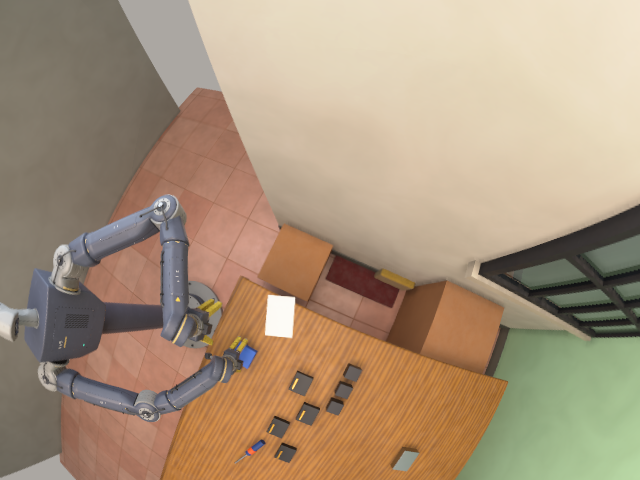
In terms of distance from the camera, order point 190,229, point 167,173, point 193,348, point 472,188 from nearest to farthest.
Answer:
point 472,188
point 193,348
point 190,229
point 167,173

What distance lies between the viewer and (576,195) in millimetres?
311

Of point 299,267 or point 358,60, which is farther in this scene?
point 299,267

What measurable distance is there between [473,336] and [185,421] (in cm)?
161.5

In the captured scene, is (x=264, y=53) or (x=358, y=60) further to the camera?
(x=264, y=53)

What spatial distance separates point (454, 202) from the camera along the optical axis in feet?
1.974

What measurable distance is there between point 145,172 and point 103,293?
1.306 metres

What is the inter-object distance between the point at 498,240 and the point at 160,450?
2973mm

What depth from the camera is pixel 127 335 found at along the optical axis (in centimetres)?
162.8

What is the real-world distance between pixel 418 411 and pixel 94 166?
9.736ft

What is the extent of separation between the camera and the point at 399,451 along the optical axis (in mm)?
851

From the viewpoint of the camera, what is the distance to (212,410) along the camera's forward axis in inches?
35.25

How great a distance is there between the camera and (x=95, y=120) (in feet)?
4.157

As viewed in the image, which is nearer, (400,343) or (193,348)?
(400,343)

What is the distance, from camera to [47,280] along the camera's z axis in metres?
0.440

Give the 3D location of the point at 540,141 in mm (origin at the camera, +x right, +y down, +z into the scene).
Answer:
(394, -176, 286)

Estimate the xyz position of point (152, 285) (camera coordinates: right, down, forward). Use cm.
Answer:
(-145.0, 39.4, 175.5)

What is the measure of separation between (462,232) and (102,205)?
9.285ft

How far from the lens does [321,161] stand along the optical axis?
731mm

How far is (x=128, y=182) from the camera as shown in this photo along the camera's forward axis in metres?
1.976

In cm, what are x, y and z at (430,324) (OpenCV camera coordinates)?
(58.8, 44.9, 116.1)

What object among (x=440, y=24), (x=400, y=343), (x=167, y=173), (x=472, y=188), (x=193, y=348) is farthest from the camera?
(x=167, y=173)

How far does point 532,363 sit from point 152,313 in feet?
8.357
